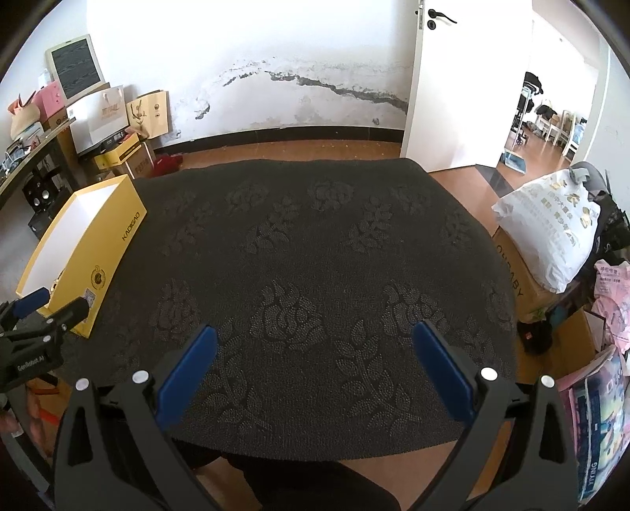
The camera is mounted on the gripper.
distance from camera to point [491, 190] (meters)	1.249
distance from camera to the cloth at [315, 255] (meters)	0.356
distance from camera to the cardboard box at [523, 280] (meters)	0.594
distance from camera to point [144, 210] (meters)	0.422
